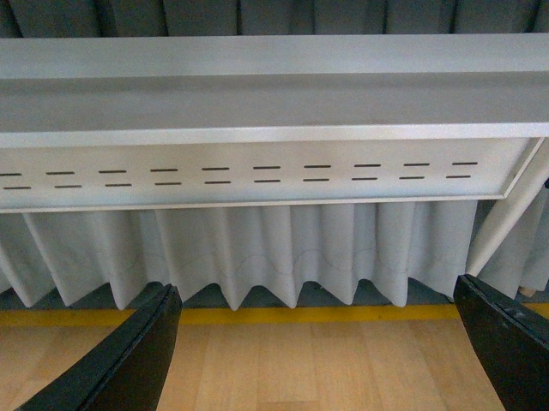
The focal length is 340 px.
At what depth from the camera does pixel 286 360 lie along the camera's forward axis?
71.4 cm

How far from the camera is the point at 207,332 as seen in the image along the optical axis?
744 mm

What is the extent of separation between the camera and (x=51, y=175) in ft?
1.96

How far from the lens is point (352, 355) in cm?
71.8

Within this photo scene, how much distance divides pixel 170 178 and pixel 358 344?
20.49 inches

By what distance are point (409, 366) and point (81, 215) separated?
0.77 metres

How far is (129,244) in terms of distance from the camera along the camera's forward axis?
74.9cm

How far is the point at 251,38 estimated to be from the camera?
510 millimetres

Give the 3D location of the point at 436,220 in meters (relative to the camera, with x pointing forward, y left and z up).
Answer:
(0.718, -0.340, -0.023)

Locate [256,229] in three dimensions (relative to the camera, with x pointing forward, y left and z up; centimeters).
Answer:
(76.5, 4.2, -4.5)

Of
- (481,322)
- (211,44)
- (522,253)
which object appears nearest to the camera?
(481,322)

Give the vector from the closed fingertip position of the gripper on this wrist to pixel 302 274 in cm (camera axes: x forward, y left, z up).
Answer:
(71.4, -5.8, -13.2)

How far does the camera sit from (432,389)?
0.66 meters

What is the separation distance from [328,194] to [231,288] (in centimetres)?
31.6

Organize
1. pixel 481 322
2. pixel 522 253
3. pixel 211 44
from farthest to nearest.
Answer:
pixel 522 253 → pixel 211 44 → pixel 481 322

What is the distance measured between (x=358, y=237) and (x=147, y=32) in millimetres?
576

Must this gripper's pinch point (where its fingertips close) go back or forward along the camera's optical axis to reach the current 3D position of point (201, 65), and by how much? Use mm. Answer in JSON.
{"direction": "forward", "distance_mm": 419}

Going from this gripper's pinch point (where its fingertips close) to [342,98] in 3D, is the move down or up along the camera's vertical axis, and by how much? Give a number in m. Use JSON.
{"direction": "up", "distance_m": 0.186}

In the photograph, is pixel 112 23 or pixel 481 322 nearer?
pixel 481 322

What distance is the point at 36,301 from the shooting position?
0.77 m

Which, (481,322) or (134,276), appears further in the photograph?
(134,276)

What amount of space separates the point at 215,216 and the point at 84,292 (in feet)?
1.23

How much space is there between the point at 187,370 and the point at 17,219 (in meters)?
0.49

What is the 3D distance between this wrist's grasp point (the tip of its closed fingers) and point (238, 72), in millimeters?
496

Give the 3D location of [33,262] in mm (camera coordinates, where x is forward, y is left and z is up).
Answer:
(767, 548, -120)

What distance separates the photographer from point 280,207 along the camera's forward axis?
0.69m
